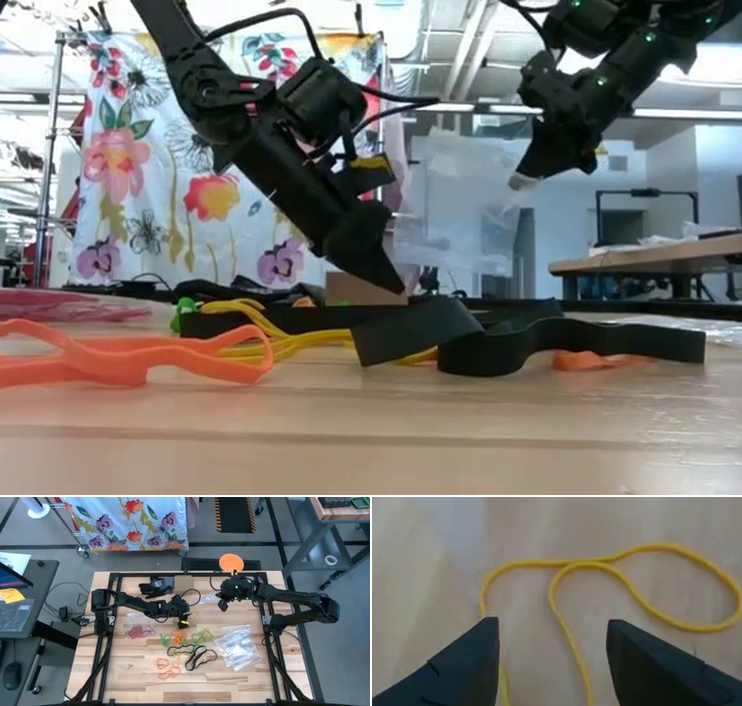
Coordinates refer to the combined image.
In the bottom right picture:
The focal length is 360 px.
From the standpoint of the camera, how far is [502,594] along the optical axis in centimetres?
15.1

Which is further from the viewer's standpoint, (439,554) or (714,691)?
(439,554)

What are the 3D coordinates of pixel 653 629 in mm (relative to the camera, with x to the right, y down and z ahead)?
(36, 10, 140)

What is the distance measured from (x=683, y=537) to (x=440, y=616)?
10.9 cm

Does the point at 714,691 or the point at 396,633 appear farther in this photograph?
the point at 396,633

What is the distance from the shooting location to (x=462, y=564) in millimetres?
159

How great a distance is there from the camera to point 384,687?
139 mm

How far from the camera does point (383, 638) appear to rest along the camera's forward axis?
5.79 inches

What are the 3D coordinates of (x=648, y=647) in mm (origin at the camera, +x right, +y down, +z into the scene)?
(21, 11, 86)

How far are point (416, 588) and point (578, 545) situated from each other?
0.076 meters

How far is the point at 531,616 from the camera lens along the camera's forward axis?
14.6 cm

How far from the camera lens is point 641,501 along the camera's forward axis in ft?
0.539

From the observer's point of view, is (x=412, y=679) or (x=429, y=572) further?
(x=429, y=572)

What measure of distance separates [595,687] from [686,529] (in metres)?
0.079

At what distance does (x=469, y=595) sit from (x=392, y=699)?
96mm

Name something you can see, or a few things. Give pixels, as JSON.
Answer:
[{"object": "yellow band", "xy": [637, 594]}]

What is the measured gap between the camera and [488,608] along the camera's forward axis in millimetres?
149

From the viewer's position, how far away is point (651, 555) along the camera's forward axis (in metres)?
0.153
